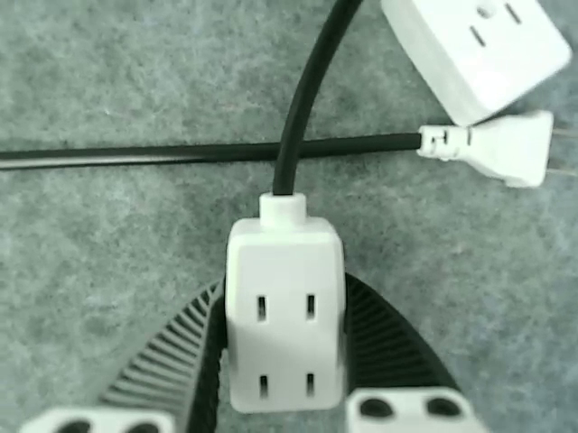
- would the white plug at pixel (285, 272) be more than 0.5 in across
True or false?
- true
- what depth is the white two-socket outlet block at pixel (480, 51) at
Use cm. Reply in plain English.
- Along the camera's viewing axis, the white two-socket outlet block at pixel (480, 51) is 11 cm out.
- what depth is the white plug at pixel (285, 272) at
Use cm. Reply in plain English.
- The depth of the white plug at pixel (285, 272) is 10 cm.
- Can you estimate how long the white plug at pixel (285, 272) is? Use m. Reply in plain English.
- The longest side of the white plug at pixel (285, 272) is approximately 0.06 m.
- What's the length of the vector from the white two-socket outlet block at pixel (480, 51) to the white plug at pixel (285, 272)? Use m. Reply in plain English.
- The 3D distance between the white two-socket outlet block at pixel (480, 51) and the white plug at pixel (285, 272) comes to 0.08 m.
